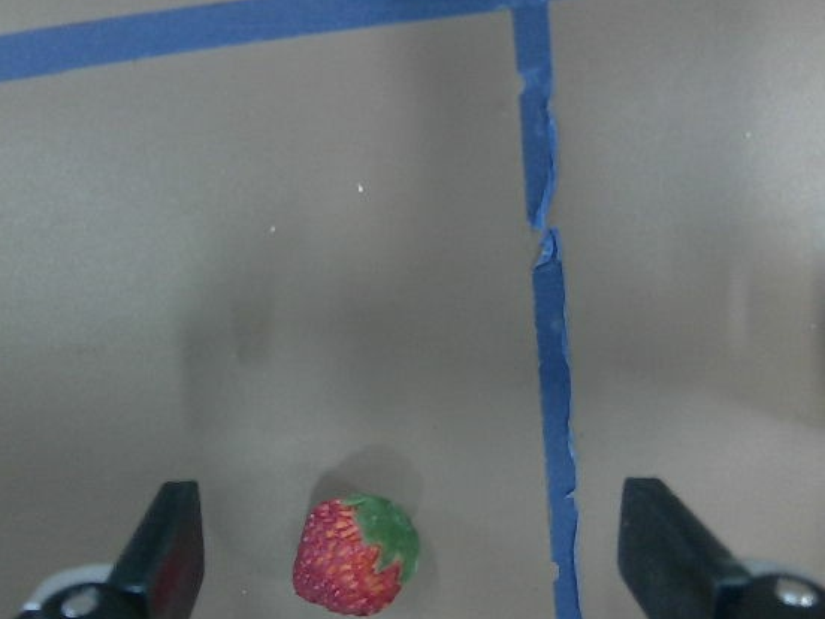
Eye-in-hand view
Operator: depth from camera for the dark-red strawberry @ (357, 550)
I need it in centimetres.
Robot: Maybe 18.4 centimetres.
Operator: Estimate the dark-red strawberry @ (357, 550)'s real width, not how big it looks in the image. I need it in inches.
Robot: I'd say 1.3 inches.
